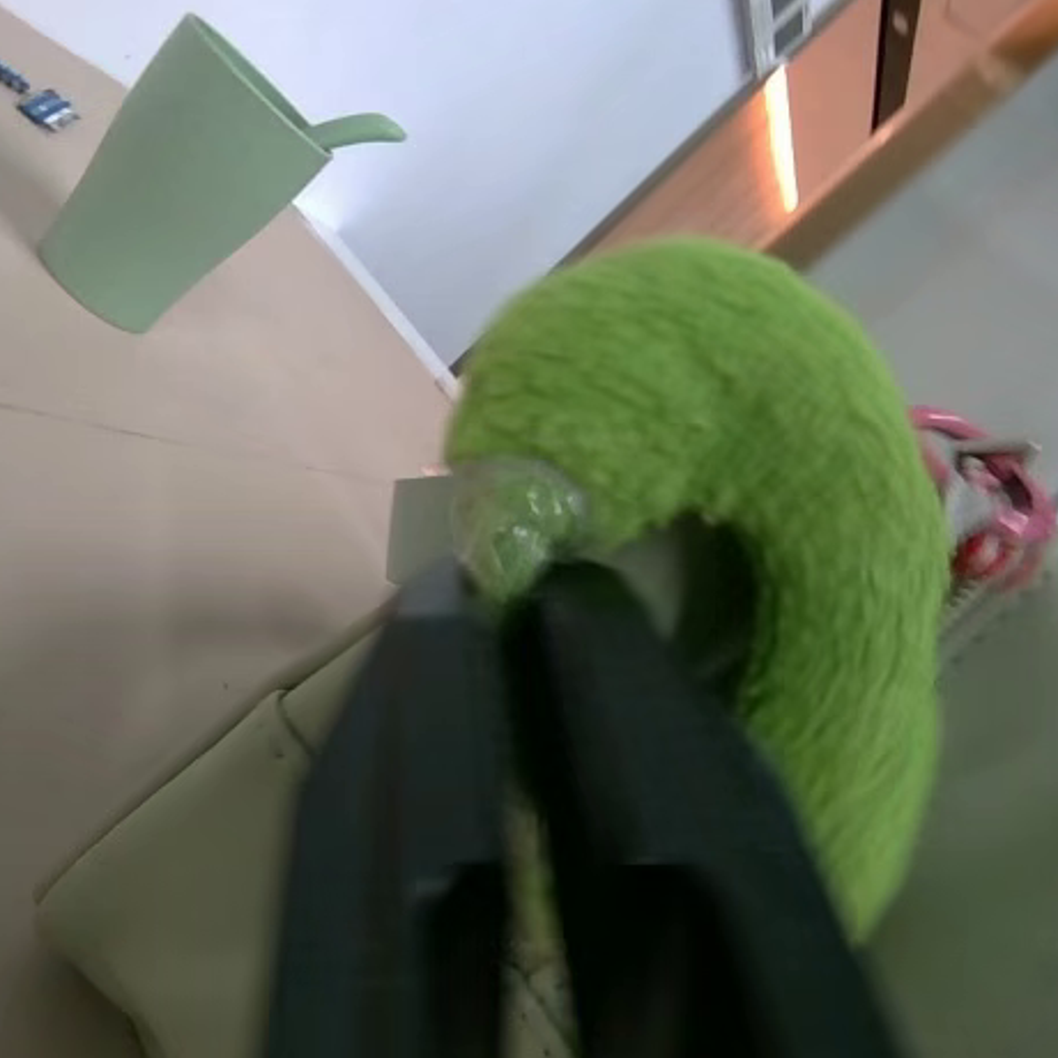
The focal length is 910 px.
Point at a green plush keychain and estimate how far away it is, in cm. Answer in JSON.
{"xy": [670, 382], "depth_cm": 9.2}
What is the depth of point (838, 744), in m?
0.089
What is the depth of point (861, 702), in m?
0.090
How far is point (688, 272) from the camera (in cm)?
9.5
